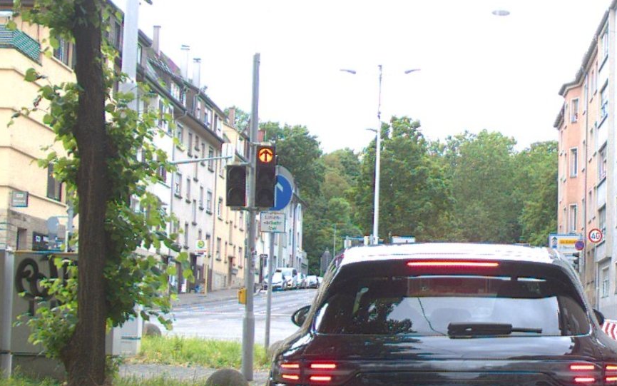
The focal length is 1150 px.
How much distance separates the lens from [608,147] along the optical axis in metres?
49.8

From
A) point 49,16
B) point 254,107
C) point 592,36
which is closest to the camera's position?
point 49,16

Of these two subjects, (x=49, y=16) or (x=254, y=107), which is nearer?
(x=49, y=16)

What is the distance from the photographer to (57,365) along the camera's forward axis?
1296 cm

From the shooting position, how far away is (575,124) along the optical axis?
2475 inches

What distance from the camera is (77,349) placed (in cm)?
1042

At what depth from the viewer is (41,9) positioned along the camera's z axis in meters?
10.4

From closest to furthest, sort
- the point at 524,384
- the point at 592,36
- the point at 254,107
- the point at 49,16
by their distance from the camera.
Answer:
the point at 524,384
the point at 49,16
the point at 254,107
the point at 592,36

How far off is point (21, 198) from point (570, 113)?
1198 inches

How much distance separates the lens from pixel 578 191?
201 ft

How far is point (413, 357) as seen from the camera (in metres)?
4.98

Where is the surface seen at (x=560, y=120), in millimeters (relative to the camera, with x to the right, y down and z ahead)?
(14736, -4071, 66723)

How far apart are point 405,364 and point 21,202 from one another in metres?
47.3

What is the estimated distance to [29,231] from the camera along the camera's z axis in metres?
51.5

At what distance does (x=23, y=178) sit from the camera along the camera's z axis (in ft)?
167

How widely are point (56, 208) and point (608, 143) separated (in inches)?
1002

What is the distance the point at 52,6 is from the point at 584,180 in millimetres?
50397

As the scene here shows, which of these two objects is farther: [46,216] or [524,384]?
[46,216]

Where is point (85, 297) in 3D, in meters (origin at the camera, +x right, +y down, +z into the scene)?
(-1.93, 0.88, 10.44)

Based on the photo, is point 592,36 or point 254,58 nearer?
point 254,58

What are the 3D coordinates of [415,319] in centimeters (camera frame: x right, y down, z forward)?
(47, 54, 512)

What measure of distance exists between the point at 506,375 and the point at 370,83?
43.2 m

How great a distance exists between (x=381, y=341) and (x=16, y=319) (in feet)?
28.4
